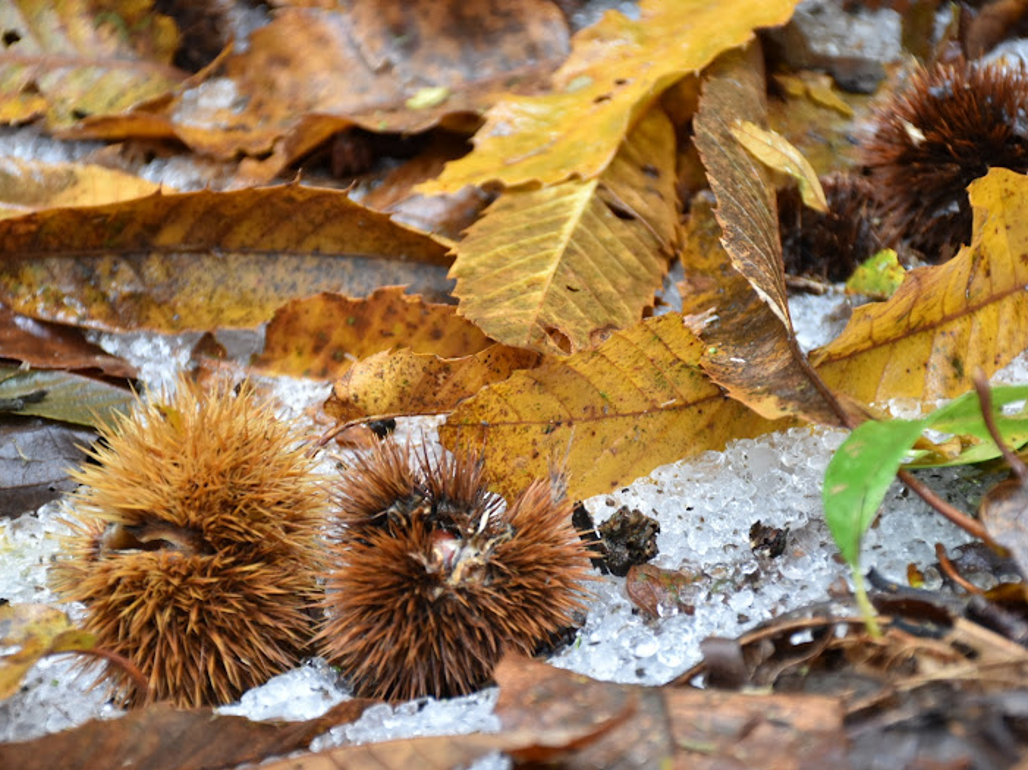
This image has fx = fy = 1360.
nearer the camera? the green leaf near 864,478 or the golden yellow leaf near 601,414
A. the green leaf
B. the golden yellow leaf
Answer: A. the green leaf
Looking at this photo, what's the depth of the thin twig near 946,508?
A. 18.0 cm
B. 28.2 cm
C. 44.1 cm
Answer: B. 28.2 cm
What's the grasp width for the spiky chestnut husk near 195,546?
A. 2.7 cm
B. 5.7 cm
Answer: B. 5.7 cm
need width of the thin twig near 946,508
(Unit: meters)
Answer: 0.003 m
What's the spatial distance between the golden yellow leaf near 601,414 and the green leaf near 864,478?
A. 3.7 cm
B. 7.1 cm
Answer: B. 7.1 cm
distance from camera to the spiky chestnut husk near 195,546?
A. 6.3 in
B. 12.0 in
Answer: B. 12.0 in
